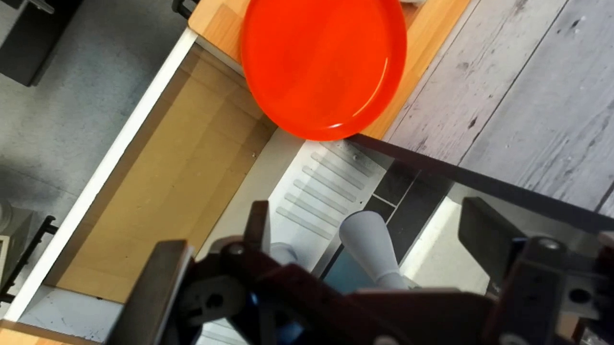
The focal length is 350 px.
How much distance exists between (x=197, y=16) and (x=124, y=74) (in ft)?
1.948

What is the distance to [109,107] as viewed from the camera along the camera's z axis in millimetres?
817

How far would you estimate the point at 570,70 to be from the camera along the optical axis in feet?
0.931

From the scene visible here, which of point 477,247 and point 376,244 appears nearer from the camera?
point 477,247

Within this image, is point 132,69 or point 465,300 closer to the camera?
point 465,300

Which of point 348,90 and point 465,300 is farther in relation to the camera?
point 348,90

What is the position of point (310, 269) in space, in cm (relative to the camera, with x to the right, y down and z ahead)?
(0.5, 12.0, 43.2)

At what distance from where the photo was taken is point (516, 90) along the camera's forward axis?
0.313 meters

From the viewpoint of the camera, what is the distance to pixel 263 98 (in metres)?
0.345

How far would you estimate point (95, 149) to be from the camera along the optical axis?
2.721 ft

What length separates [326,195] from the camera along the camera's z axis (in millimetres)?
417

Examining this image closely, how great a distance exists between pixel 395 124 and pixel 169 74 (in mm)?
255

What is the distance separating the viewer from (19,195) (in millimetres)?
795

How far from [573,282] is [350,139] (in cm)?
29.7

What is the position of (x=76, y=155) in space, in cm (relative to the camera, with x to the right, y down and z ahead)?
(-53.2, -4.1, 81.9)

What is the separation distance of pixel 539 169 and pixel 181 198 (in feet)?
1.250

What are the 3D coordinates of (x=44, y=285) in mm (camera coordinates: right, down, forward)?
(-295, 128, 397)

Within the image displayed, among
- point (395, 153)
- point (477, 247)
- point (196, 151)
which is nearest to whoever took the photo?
point (477, 247)

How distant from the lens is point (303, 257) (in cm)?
42.5

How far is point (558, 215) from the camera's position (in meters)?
0.200

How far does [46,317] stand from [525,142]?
480mm

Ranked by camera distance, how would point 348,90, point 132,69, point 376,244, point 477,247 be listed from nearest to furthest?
point 477,247, point 376,244, point 348,90, point 132,69

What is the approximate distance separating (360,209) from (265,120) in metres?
0.172
